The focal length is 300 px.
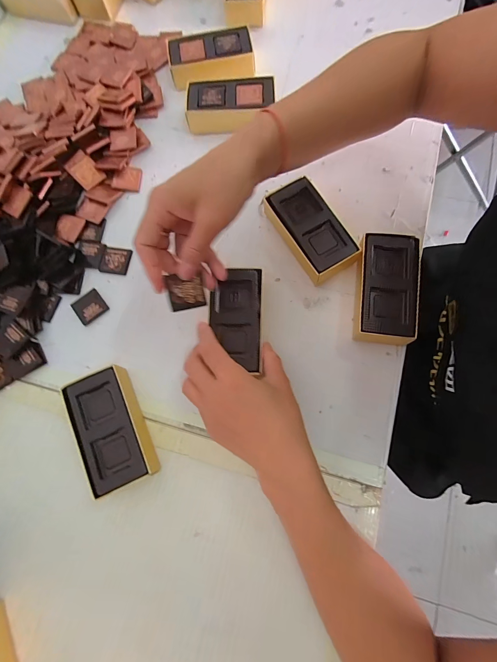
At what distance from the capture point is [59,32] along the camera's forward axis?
508 mm

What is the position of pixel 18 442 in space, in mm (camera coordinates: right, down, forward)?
(-245, 119, 327)

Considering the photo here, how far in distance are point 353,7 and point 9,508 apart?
31.71 inches

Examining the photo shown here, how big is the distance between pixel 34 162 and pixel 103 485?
1.243ft

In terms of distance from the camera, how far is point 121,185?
0.40 metres

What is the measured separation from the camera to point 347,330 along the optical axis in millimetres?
332

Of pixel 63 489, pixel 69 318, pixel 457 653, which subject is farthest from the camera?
pixel 69 318

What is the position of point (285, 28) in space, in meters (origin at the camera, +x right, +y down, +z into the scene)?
(0.055, -0.443, 0.452)

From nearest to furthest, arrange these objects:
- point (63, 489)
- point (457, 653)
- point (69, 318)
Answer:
point (457, 653) → point (63, 489) → point (69, 318)

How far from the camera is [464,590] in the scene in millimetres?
872

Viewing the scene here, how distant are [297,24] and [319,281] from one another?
0.41m

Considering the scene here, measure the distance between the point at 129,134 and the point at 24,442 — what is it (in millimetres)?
393

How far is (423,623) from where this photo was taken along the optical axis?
0.746ft

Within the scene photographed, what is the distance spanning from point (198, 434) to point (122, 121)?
0.41 m

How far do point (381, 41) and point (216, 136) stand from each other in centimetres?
21.3

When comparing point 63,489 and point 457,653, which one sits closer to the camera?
point 457,653

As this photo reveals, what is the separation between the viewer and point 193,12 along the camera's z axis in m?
0.50

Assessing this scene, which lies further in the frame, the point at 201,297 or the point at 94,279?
the point at 94,279

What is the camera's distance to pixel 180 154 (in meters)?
0.41

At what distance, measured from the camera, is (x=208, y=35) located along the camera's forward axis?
428 millimetres

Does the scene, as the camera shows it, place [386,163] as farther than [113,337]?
Yes

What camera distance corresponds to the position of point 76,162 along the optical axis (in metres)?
0.40

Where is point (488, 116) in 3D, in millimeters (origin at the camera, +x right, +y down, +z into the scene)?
(217, -194, 273)
